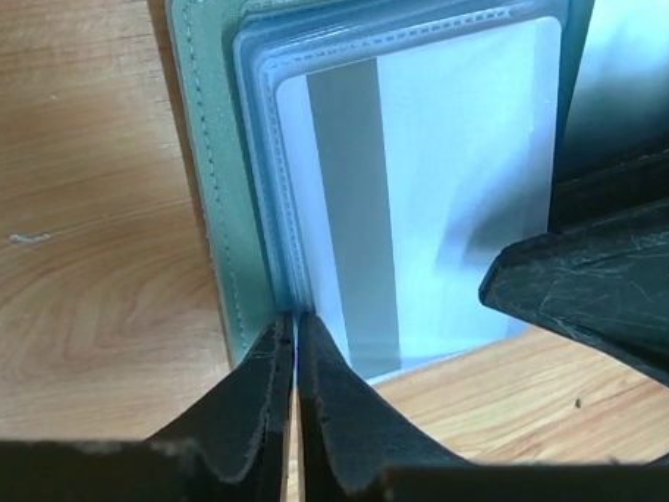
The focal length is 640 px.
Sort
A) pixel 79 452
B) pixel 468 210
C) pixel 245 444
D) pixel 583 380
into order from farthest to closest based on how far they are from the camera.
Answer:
pixel 583 380 > pixel 468 210 > pixel 245 444 > pixel 79 452

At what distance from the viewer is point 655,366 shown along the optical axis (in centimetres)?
13.4

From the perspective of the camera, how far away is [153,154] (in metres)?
0.120

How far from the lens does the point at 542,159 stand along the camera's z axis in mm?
135

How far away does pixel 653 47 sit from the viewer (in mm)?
131

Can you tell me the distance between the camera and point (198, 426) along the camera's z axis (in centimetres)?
8.1

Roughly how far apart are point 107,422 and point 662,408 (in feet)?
0.842

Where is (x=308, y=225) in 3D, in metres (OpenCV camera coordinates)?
(-0.006, -0.005, 0.132)

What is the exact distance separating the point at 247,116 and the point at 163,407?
0.075m

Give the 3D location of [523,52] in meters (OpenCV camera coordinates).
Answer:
(0.036, -0.038, 0.122)

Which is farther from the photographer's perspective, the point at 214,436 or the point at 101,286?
the point at 101,286

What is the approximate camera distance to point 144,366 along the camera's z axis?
0.469ft

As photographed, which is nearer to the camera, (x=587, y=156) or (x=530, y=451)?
(x=587, y=156)

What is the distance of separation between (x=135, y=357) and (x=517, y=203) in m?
0.091

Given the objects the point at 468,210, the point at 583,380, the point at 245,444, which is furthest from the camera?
the point at 583,380

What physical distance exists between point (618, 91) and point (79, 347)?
0.126 m

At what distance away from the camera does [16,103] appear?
0.104 meters

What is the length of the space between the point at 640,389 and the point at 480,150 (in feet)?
0.639

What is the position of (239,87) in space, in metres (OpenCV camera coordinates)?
(-0.018, -0.031, 0.118)

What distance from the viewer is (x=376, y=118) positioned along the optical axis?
0.122 meters

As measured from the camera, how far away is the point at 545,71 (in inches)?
4.94

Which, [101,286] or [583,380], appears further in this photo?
[583,380]

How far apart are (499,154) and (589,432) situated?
0.185 metres
